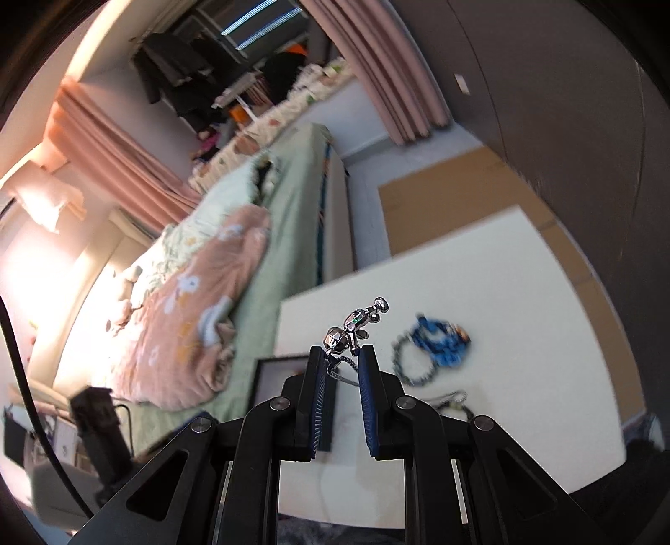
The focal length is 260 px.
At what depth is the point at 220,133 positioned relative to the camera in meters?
2.007

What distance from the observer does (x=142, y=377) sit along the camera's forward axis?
0.540 metres

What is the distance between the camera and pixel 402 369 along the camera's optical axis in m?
0.290

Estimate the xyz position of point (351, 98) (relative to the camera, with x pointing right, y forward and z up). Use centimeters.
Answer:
(8.1, 130.2, 119.7)

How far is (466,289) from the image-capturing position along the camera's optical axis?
29.6 cm

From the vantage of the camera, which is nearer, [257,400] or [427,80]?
[257,400]

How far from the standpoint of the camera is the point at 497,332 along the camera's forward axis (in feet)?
0.808

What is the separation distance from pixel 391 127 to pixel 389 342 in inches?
57.85

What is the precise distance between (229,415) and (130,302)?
1.275 metres

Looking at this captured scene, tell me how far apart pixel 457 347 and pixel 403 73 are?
154.3 centimetres

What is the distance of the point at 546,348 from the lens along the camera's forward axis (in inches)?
7.88

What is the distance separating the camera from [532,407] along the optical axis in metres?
0.179

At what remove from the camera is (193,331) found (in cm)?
48.0

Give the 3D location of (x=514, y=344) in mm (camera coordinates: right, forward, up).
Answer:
(188, 226, -59)

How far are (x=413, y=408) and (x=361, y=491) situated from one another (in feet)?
0.790

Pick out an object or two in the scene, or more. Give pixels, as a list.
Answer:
- silver necklace [356, 331]

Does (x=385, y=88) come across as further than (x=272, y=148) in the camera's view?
No

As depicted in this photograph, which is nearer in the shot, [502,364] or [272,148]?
[502,364]
